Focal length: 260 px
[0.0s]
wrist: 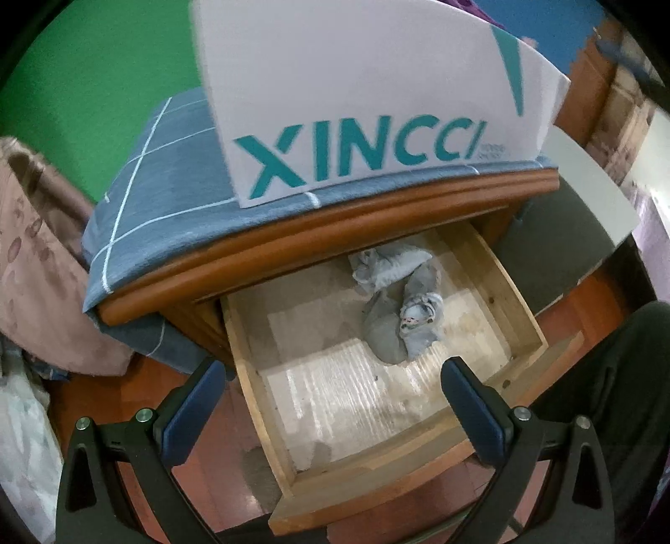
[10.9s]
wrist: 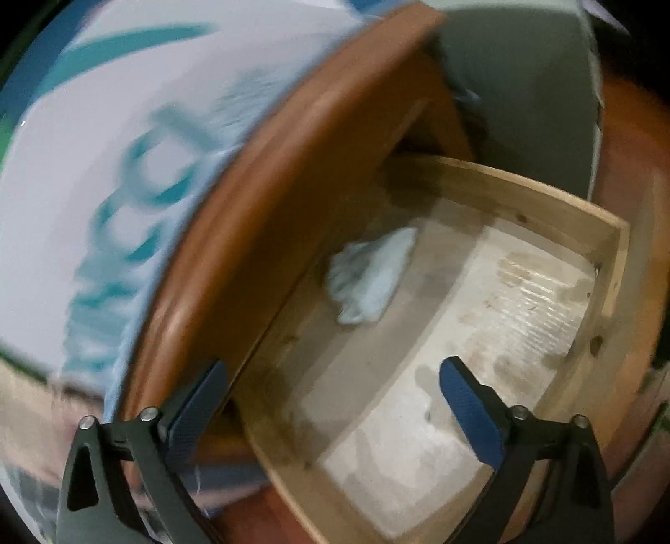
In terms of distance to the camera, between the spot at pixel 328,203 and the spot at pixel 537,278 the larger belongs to the spot at pixel 537,278.
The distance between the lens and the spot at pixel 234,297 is 11.7 cm.
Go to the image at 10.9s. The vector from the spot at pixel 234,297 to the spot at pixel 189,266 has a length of 2.7 cm.
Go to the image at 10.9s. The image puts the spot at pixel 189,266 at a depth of 10.4 cm.
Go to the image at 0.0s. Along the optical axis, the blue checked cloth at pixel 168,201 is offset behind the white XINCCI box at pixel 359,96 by 3.7 cm.
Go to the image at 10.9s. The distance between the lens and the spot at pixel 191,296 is 10.5 cm.
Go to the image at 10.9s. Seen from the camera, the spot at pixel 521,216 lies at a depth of 18.2 cm.
